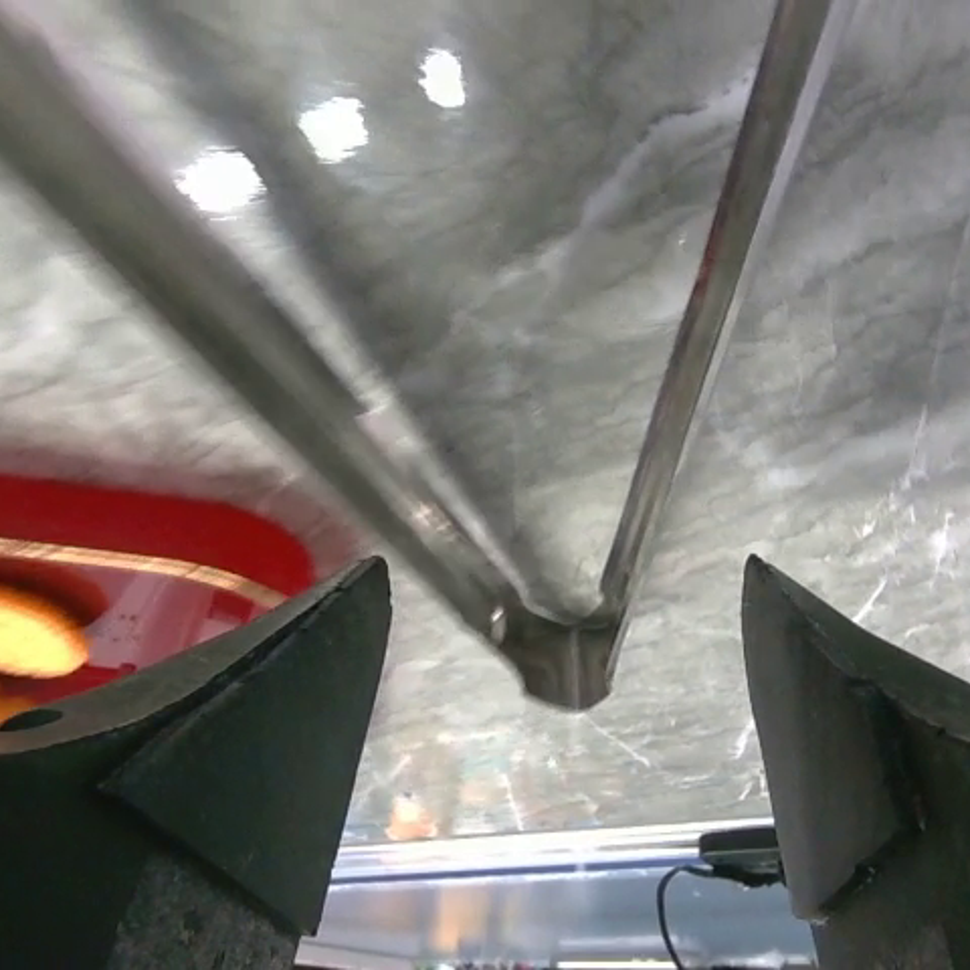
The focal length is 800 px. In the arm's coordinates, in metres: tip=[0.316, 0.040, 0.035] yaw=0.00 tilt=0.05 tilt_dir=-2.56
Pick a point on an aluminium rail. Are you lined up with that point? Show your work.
Aluminium rail: at (5, 81)
Going straight down, the gripper lands at: (568, 487)
Gap right in the picture: about -0.069 m
Gap up in the picture: about 0.083 m
Picture right, in the arm's axes = (cos(yaw), sin(yaw)) = (cos(0.00), sin(0.00)) = (1.000, 0.000)
Picture up, in the arm's axes = (-sin(yaw), cos(yaw)) = (0.000, 1.000)
Move = gap right * picture right + gap up * picture up = -0.069 * (1.000, 0.000) + 0.083 * (0.000, 1.000) = (-0.069, 0.083) m
Target = tip + move = (0.316, 0.040) + (-0.069, 0.083) = (0.247, 0.123) m
Distance to move = sqrt((-0.069)^2 + 0.083^2) = 0.108 m
Lined up (within 0.02 m)? 0.108 >= 0.02, so no
